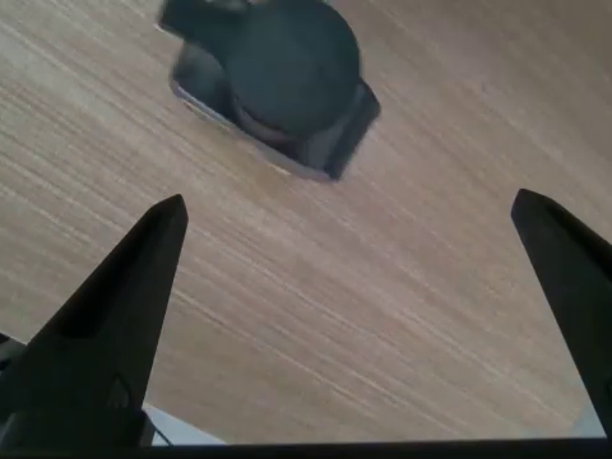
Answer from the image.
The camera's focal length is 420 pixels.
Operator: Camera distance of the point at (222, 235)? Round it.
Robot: The camera is 0.22 m from the point at (222, 235).
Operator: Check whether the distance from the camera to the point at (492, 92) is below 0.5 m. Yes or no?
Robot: Yes.
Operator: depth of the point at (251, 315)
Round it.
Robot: It's 0.22 m away.
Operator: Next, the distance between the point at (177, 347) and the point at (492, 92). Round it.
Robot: Around 0.22 m, point to point.
